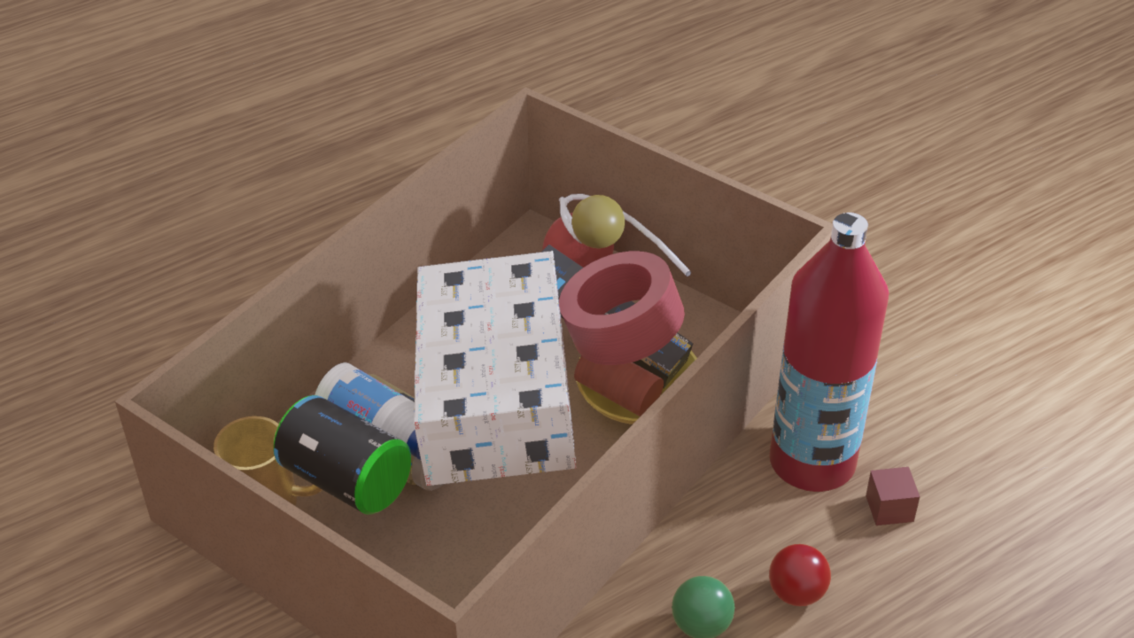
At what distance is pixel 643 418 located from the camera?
4.553ft

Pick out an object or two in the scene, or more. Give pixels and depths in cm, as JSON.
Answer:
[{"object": "cylinder", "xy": [621, 384], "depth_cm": 156.1}]

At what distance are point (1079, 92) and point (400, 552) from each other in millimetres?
1110

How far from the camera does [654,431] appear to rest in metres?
1.404

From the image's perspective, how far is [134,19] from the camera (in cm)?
215.7

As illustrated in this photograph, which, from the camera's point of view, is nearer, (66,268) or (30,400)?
(30,400)

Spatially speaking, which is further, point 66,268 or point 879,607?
point 66,268

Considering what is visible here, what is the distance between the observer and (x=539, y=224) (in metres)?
1.836

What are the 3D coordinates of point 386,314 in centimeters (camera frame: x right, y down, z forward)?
(-19.6, -0.5, 169.6)

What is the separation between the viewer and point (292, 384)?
5.271 feet

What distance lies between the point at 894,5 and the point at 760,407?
80.6 centimetres

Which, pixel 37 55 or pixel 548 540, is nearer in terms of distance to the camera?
pixel 548 540

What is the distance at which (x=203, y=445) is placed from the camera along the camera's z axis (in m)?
1.526

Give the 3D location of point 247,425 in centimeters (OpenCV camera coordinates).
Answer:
(-30.8, 10.3, 150.4)

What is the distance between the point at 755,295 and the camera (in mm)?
1697

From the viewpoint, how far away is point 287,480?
1.498 meters

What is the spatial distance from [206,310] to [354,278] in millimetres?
219

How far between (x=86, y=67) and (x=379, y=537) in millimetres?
913
